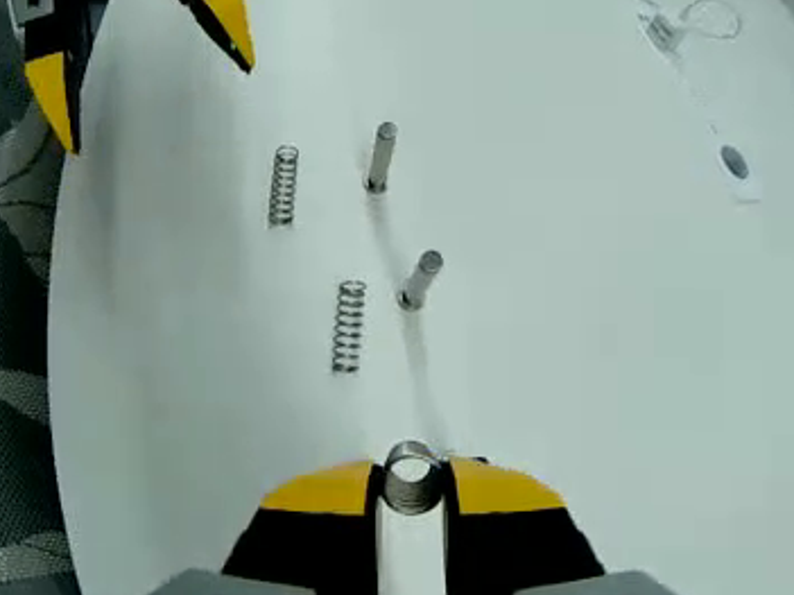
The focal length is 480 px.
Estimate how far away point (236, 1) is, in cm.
19.2
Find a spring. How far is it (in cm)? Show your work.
Location: (351, 290)
Edges: (344, 372), (352, 280)
Apparent span = √((352 − 344)² + (372 − 280)²) = 92 px
True span ≈ 5.4 cm
Distance = focal length × true span ÷ apparent span = 480 × 5.4 ÷ 92 = 28.2 cm
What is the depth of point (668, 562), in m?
0.232
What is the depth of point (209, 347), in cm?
25.0
